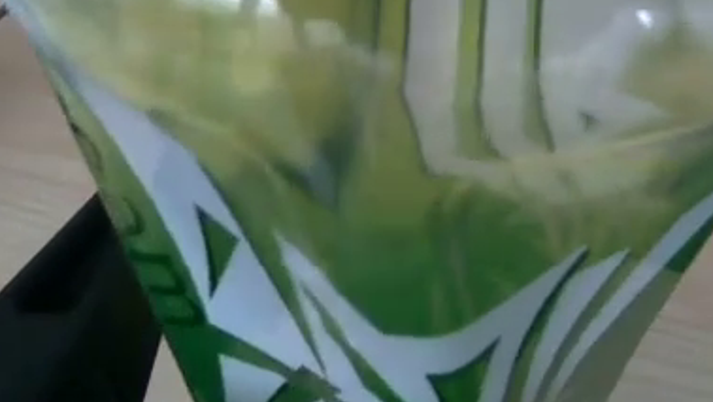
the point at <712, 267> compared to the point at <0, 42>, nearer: point at <712, 267>
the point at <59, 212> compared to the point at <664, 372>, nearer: point at <664, 372>
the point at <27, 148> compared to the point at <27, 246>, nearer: point at <27, 246>
